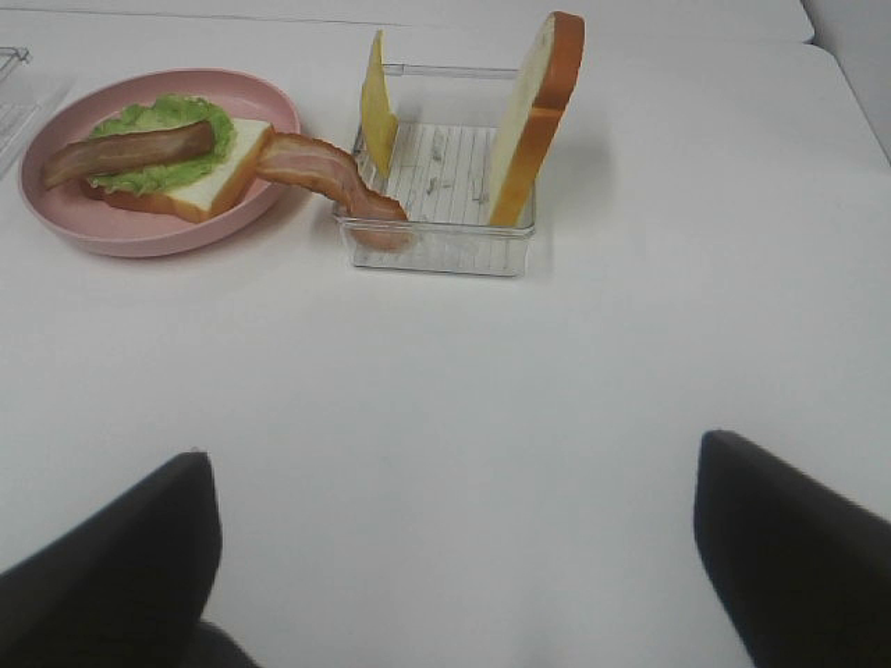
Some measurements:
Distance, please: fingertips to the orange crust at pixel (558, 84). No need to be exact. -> 0.33 meters
